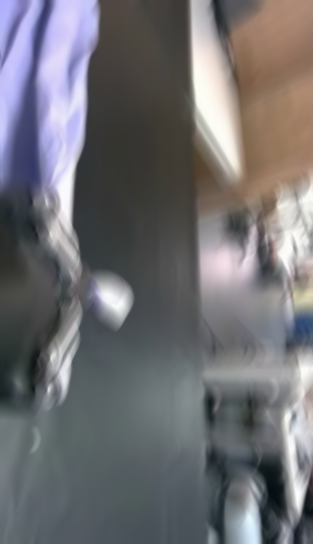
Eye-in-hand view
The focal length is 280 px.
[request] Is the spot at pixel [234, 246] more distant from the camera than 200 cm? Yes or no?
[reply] Yes.
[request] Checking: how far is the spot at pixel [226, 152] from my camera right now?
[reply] About 110.7 cm.
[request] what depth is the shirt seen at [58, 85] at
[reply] It's about 31.9 cm away.
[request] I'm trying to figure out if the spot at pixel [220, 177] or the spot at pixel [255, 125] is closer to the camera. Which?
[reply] The spot at pixel [220, 177] is closest.
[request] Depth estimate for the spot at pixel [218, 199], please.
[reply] I'd say 127.7 cm.
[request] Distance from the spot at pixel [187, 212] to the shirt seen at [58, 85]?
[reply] Close to 38.8 cm.
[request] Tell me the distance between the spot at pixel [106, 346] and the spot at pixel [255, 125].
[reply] Somewhere around 167.2 cm.
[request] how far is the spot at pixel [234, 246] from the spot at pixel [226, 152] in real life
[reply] It's about 287.5 cm.
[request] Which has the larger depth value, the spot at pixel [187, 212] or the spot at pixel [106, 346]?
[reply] That would be the spot at pixel [187, 212].
